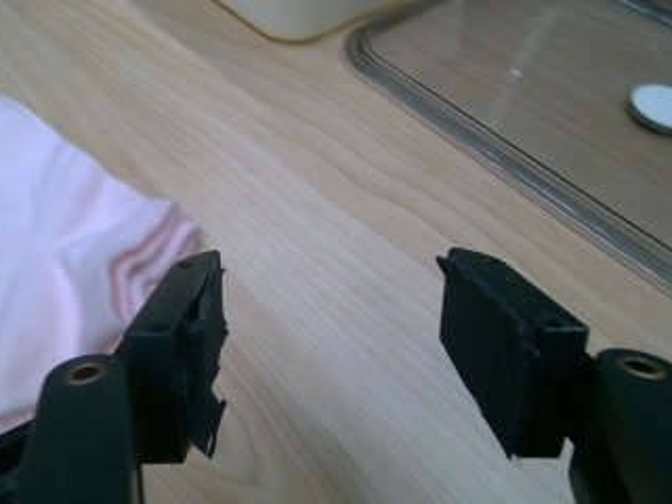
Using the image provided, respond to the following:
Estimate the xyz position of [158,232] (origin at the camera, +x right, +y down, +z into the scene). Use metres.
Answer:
(-0.070, -0.008, 0.175)

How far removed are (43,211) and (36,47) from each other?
0.124 m

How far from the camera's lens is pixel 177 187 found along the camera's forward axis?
190mm

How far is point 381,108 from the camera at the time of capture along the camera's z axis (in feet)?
0.771

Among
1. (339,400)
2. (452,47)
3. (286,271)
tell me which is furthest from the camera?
(452,47)

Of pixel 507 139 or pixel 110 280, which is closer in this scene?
pixel 110 280

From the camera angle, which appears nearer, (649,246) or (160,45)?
(649,246)

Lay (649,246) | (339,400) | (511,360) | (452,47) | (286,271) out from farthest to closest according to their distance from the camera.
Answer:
1. (452,47)
2. (649,246)
3. (286,271)
4. (339,400)
5. (511,360)

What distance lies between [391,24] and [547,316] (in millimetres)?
249

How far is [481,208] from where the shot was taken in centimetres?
20.4

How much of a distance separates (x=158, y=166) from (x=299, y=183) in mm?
63

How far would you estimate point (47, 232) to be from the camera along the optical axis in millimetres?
167

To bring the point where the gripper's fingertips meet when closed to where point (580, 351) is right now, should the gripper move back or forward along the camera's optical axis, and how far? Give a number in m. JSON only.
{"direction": "back", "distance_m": 0.042}

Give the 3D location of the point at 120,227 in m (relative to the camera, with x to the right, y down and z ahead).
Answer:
(-0.084, -0.009, 0.171)

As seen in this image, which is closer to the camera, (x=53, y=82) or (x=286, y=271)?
(x=286, y=271)

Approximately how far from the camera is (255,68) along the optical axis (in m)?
0.244

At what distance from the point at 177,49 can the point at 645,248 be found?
0.812 ft

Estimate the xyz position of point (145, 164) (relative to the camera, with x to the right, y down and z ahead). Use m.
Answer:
(-0.084, -0.039, 0.196)

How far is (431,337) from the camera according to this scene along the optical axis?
0.166 m

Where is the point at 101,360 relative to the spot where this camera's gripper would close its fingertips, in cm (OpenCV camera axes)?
(-3.4, 1.0, -4.8)

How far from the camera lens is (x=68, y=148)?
0.187 m

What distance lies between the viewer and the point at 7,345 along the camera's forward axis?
14.2 centimetres

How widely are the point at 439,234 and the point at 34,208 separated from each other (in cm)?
16.4

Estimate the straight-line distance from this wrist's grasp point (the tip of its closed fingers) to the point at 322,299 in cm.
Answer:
5.8

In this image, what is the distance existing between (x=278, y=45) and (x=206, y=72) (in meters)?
0.047

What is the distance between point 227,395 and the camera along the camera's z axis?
0.474 ft

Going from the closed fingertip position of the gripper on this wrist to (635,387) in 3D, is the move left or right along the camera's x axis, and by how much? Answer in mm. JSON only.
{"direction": "right", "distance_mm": 41}
